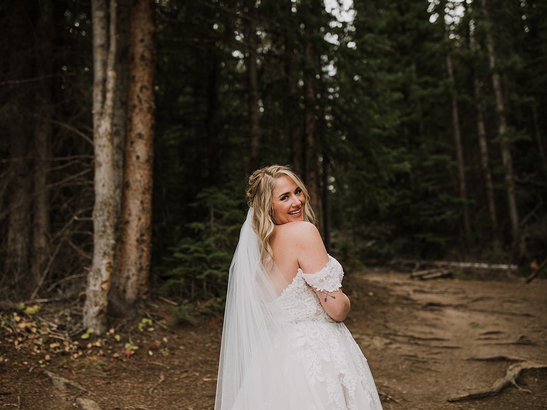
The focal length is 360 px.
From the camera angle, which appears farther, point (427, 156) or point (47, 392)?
point (427, 156)

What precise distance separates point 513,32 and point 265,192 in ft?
76.5

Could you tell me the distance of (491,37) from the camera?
1582 cm

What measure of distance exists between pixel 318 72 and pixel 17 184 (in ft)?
22.0

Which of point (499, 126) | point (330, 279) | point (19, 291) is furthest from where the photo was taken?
point (499, 126)

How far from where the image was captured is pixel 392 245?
18.0 m

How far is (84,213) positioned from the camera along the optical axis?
24.0 feet

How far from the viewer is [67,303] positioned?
574 cm

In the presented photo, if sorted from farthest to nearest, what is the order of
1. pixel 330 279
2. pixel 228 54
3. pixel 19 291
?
pixel 228 54
pixel 19 291
pixel 330 279

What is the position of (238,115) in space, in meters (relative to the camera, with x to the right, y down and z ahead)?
(-0.99, -2.55, 10.23)

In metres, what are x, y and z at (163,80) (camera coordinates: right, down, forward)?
(-2.78, -3.13, 9.02)

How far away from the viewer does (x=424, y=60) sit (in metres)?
17.7

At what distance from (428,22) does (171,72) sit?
536 inches

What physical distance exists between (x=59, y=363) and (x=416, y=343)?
566 cm

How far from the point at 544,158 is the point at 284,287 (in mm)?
21552

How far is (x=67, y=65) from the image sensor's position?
7689 mm

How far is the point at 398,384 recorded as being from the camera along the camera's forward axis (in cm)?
485

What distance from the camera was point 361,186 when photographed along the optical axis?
1022cm

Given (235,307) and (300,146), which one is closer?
(235,307)

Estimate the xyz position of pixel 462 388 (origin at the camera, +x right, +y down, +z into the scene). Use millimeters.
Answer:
(2448, 2375, 4715)

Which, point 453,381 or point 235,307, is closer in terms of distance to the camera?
point 235,307

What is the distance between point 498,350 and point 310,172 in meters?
5.45

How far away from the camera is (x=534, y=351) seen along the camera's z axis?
575 centimetres
